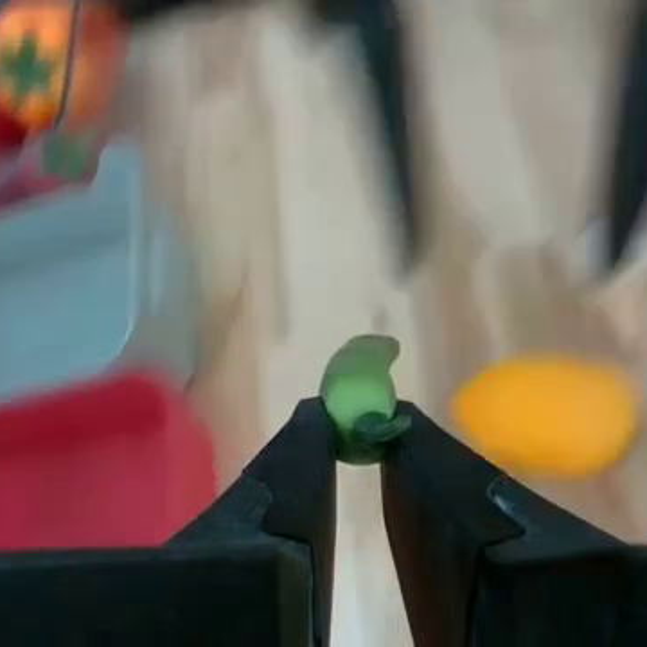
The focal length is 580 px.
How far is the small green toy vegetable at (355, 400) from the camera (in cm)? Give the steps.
True span ≈ 1.2 cm
Opposite edges: (323, 405), (394, 395)
Apparent span = √((394 − 323)² + (405 − 395)²) = 72 px
Depth = focal length × true span ÷ apparent span = 580 × 1.2 ÷ 72 = 9.7 cm
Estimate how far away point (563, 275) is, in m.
0.311
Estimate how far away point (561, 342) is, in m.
0.298
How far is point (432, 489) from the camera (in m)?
0.074
